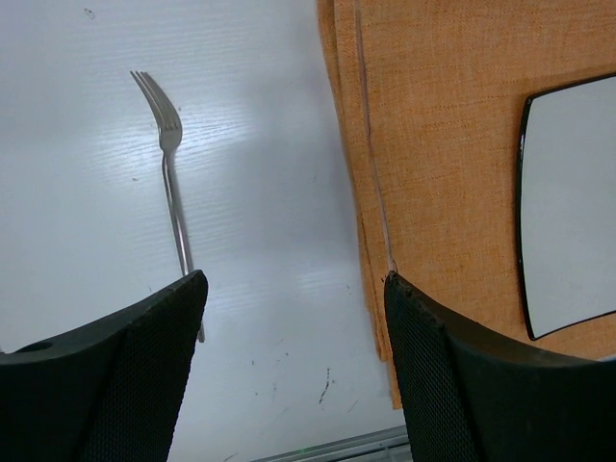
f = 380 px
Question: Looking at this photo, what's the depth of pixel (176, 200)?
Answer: Roughly 29.7 cm.

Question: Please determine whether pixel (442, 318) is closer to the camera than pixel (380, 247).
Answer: yep

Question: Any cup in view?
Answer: nope

